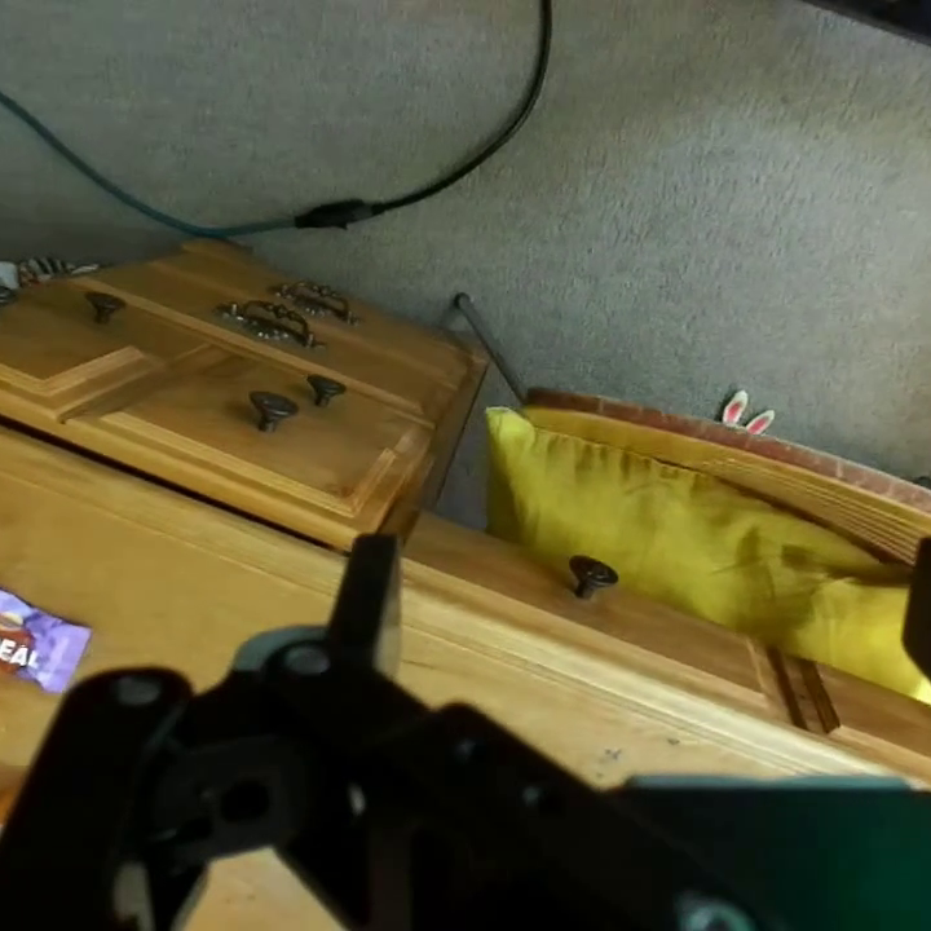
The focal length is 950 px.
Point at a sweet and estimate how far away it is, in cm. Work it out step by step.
Position in the image: (16, 634)
Endpoints: (0, 665), (28, 603)
Apparent span = √((28 − 0)² + (665 − 603)²) = 68 px
Actual span ≈ 3.5 cm
Depth = focal length × actual span / apparent span = 950 × 3.5 / 68 = 48.9 cm
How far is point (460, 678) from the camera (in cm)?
48.8
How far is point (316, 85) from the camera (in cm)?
111.6
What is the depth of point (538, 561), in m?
0.599
